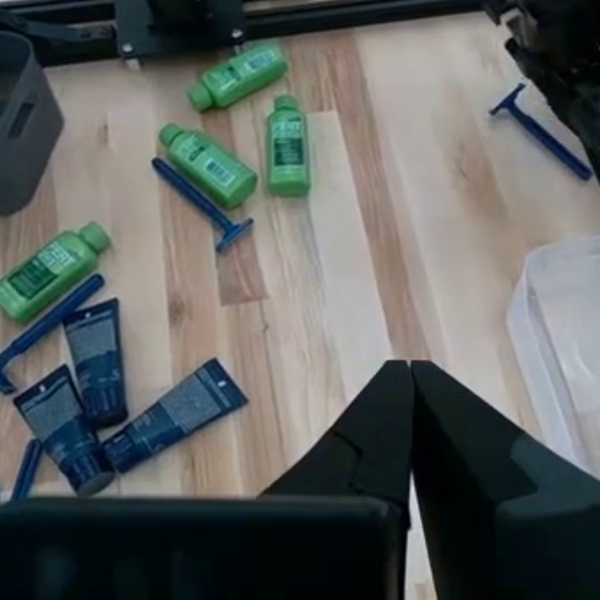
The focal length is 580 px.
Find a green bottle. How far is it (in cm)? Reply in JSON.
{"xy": [39, 281], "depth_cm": 45.6}
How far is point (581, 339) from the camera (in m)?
0.477
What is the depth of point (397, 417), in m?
0.079
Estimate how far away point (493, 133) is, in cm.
55.9
